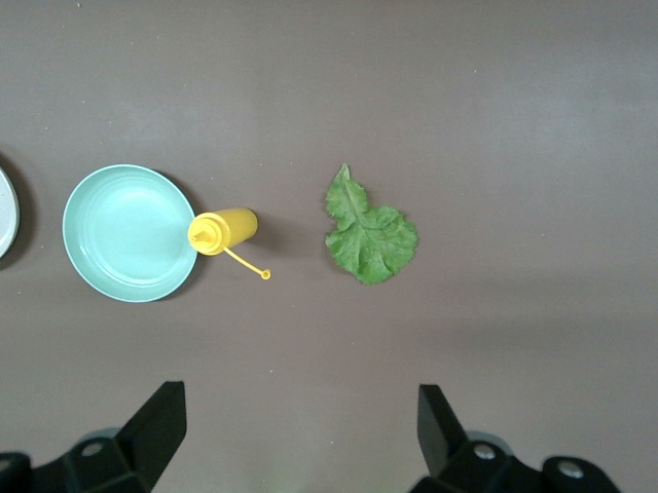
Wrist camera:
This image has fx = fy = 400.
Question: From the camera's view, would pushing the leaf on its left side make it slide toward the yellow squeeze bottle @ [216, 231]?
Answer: no

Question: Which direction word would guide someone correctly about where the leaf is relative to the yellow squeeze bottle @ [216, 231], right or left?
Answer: right

